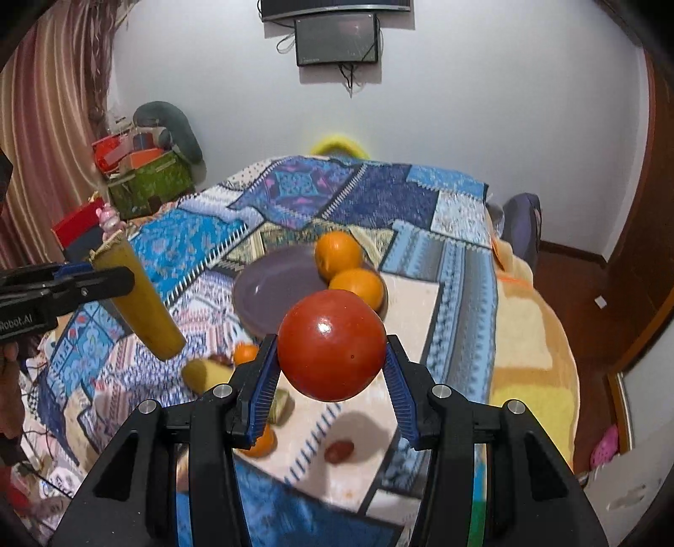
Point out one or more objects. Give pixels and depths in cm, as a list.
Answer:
- red tomato [332, 344]: 9.5 cm
- small dark red fruit [339, 450]: 18.2 cm
- purple plate [270, 290]: 33.3 cm

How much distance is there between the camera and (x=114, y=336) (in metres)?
0.279

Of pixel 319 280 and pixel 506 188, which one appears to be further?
pixel 506 188

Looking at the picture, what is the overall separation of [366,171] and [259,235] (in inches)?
13.07

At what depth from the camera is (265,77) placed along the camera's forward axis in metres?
1.040

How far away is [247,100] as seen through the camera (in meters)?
1.136

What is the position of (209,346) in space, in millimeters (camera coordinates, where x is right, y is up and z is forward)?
(-141, -80, 278)

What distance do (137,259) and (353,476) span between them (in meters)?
0.235

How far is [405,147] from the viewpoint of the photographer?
1.177 m

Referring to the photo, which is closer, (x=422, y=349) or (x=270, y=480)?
(x=270, y=480)

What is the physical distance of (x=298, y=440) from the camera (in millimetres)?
198

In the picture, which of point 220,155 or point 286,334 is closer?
point 286,334

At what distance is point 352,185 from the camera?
1.875ft

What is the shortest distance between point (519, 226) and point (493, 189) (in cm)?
27.5

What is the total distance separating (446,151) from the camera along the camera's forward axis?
1129 millimetres

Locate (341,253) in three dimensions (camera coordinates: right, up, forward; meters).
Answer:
(0.015, 0.030, 0.316)

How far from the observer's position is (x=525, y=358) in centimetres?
23.7

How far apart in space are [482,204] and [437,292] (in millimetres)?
303
